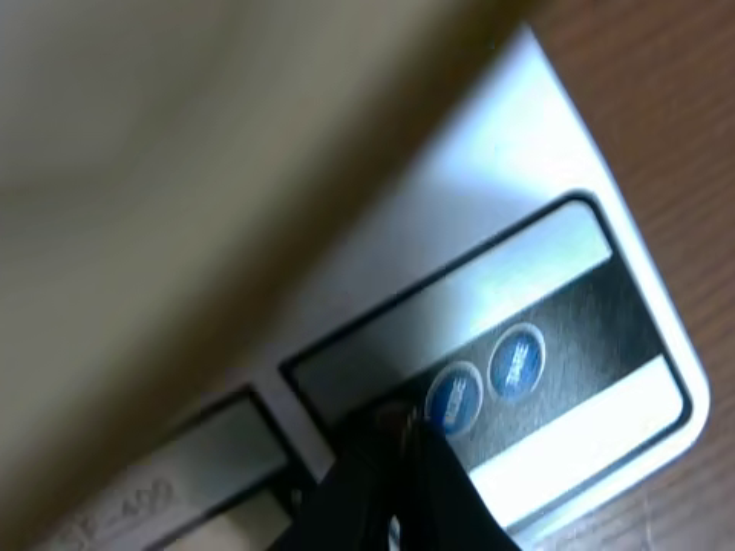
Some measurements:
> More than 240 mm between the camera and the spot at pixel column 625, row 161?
nope
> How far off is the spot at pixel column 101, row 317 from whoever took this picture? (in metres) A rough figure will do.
Depth: 0.09 m.
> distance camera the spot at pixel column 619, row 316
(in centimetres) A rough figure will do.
10 cm.
